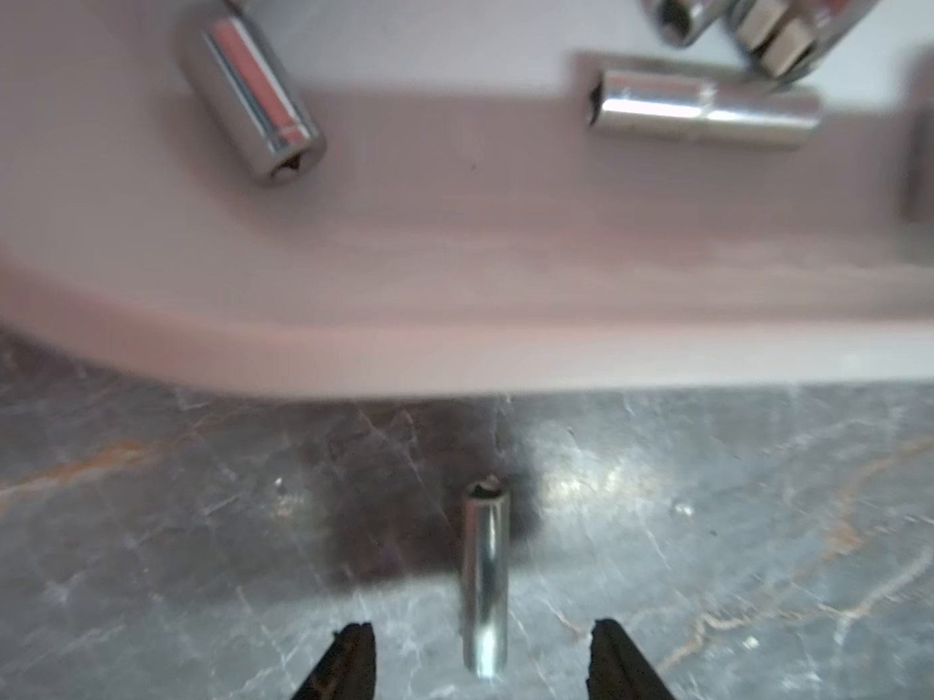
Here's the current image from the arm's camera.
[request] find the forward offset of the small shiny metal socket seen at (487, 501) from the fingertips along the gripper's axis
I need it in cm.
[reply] Around 2.5 centimeters.
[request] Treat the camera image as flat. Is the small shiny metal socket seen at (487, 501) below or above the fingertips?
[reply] Above.
